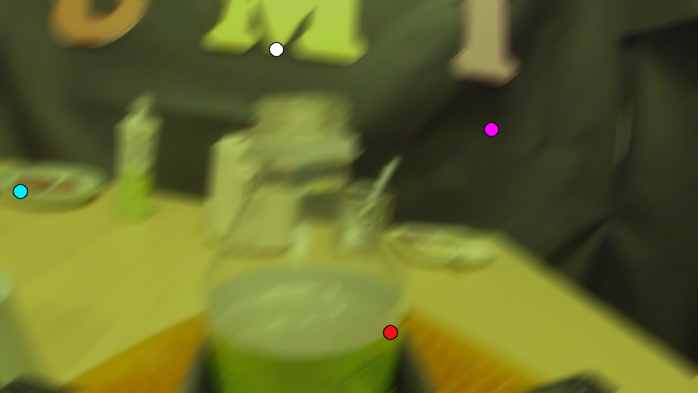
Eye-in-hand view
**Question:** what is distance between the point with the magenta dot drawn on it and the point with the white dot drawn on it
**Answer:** around 0.524 metres

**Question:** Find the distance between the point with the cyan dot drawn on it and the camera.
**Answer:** around 0.452 metres

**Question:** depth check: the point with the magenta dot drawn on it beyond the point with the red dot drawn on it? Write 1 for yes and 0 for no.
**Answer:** 1

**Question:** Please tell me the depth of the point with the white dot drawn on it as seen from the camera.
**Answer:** around 0.744 metres

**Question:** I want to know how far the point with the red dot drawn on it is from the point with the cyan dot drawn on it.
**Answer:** around 0.640 metres

